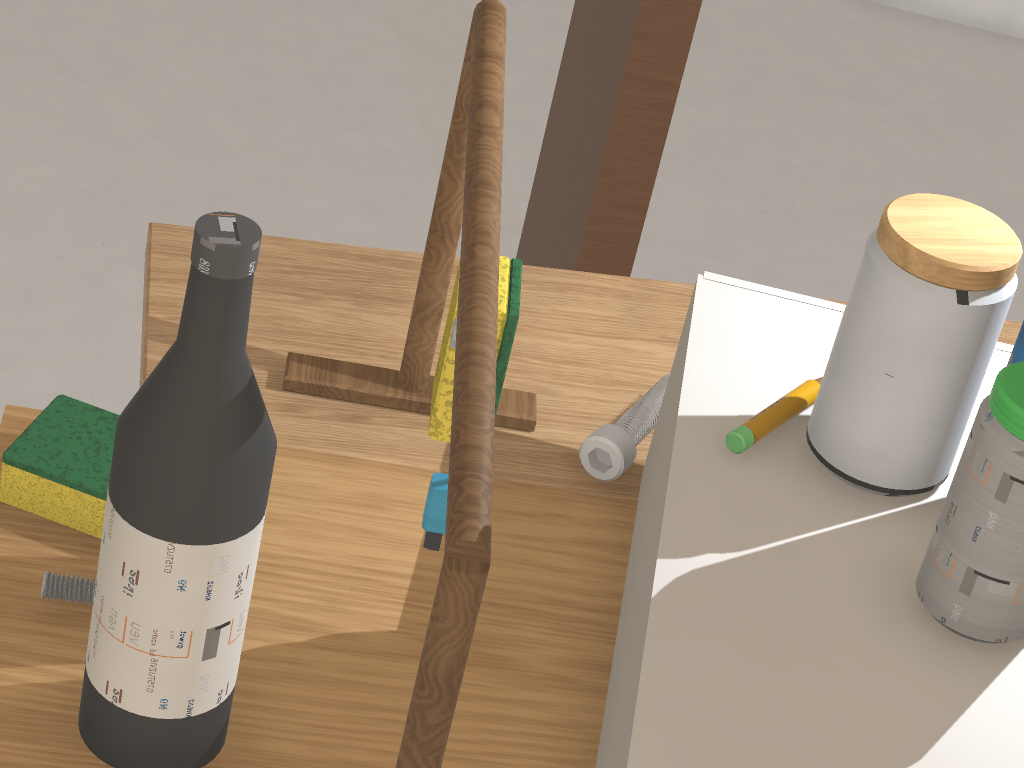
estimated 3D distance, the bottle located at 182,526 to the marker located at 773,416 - 35 centimeters
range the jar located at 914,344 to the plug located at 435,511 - 29 centimeters
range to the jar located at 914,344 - 125 centimeters
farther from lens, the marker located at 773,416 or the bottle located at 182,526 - the marker
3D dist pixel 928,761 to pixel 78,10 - 285 centimeters
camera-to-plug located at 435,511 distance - 110 centimeters
